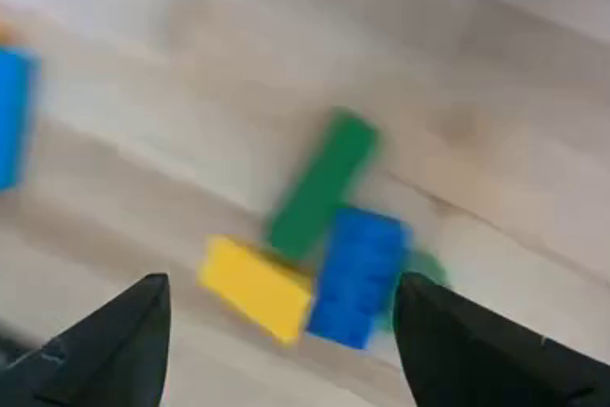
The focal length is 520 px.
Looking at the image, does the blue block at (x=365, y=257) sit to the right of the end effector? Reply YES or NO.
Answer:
YES
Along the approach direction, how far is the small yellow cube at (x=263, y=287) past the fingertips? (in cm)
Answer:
I'd say 13.2 cm.
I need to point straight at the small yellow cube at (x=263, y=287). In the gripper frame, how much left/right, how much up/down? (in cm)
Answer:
Shift 0.1 cm left and 7.0 cm down.
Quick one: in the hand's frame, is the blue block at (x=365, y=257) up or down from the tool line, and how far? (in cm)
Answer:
Shift 4.9 cm down.
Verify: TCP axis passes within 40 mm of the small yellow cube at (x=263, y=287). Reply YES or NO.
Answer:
NO
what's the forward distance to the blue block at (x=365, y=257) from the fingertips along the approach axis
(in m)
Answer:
Estimated 0.124 m.
